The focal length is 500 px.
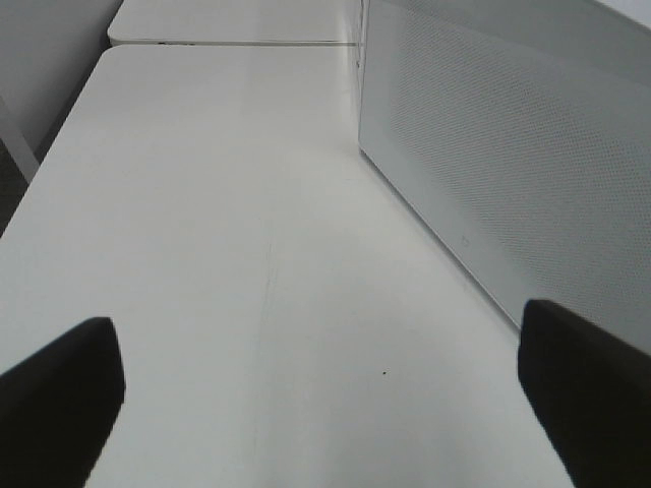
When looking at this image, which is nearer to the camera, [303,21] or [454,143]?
[454,143]

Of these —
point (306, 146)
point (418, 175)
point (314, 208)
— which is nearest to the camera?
point (418, 175)

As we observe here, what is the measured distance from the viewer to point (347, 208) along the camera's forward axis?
485mm

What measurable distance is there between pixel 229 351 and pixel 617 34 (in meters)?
0.318

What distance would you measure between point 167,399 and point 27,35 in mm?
452

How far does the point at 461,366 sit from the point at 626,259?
14.4 cm

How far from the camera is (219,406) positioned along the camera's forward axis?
0.357 metres

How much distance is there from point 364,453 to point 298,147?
321mm

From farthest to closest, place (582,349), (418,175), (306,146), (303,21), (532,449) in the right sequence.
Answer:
(303,21) → (306,146) → (418,175) → (532,449) → (582,349)

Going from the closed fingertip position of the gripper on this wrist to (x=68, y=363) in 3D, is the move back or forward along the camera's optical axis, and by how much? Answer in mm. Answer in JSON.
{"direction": "back", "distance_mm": 23}

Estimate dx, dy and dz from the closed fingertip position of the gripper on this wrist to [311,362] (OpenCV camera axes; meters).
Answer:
(-0.009, 0.074, 0.257)

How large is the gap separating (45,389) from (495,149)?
1.031 ft

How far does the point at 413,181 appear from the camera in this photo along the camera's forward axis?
1.508 feet

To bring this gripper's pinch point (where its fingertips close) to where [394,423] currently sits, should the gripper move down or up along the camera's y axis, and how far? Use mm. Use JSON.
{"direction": "down", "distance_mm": 107}

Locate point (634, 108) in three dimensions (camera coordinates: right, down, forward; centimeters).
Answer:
(15.0, -5.5, 24.5)

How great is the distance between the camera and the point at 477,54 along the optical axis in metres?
0.329

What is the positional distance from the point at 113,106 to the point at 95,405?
56.1cm

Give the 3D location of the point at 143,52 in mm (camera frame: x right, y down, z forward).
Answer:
(-242, -228, 680)

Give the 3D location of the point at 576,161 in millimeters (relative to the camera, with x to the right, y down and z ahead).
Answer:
(143, -34, 288)

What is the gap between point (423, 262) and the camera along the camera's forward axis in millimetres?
440

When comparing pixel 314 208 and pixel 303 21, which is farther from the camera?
pixel 303 21

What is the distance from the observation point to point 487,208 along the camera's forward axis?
0.375 meters

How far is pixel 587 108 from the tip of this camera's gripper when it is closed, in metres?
0.224

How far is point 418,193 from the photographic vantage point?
0.458 meters

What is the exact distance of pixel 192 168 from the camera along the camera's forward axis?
0.527 m

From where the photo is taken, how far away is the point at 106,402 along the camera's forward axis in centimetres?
11.2

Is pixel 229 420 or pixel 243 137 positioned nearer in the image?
pixel 229 420
